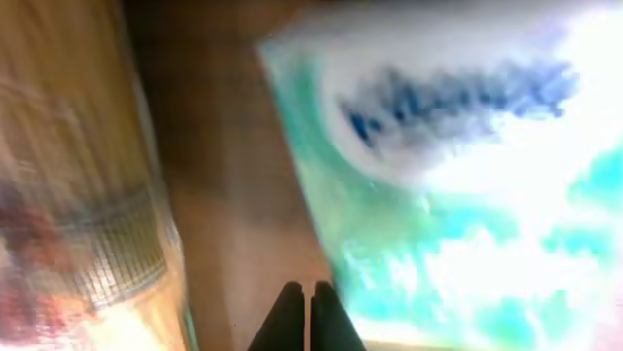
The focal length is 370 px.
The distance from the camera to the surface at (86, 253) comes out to 3.2 inches.
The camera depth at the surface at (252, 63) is 3.3 inches.
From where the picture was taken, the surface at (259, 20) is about 3.1 inches away.
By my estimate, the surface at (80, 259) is 3.2 inches from the camera.
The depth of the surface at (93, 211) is 3.1 inches.
